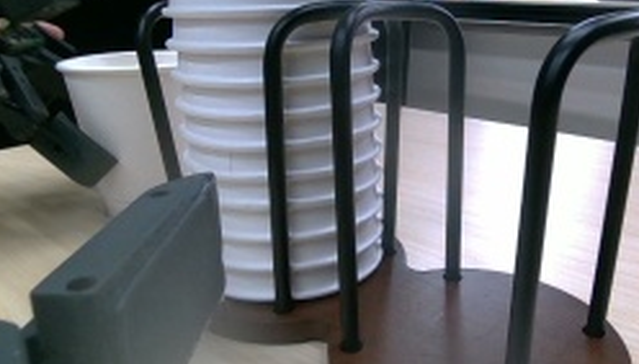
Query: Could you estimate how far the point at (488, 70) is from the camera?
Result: 63.5 inches from the camera.
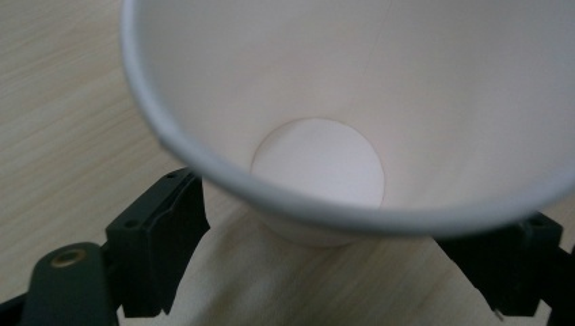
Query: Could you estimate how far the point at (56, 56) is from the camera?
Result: 6.3 inches from the camera.
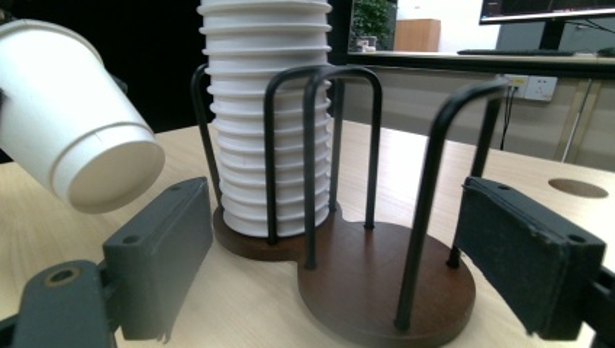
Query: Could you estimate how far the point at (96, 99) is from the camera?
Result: 7.0 inches from the camera.
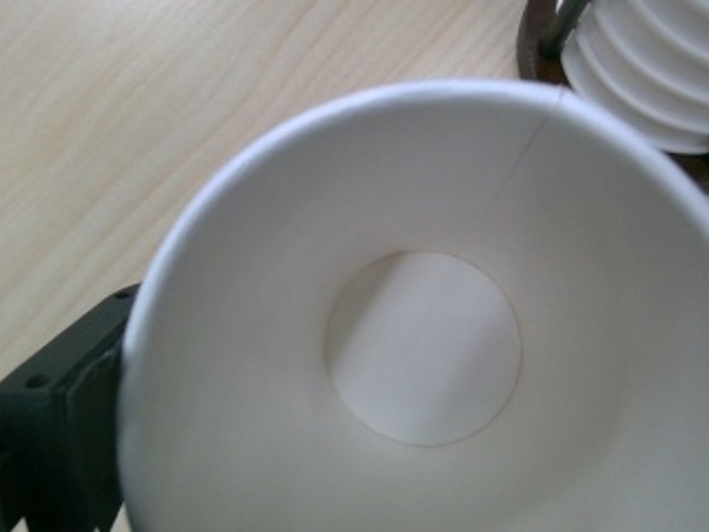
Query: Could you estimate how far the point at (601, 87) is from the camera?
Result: 5.8 inches from the camera.
